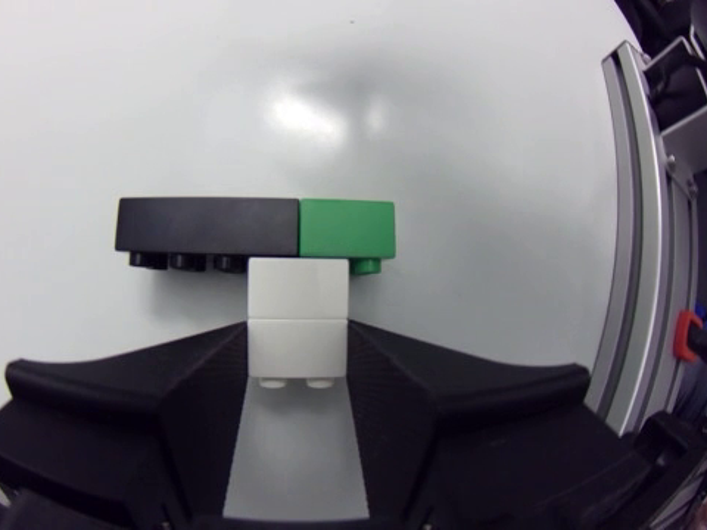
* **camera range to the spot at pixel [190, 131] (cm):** 13.4
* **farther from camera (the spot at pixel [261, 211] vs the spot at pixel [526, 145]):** spot at pixel [526, 145]
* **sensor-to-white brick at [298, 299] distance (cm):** 10.4
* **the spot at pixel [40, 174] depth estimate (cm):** 11.8
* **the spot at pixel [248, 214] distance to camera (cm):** 10.3
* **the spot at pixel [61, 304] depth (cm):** 11.7
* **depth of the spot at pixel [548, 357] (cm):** 15.2
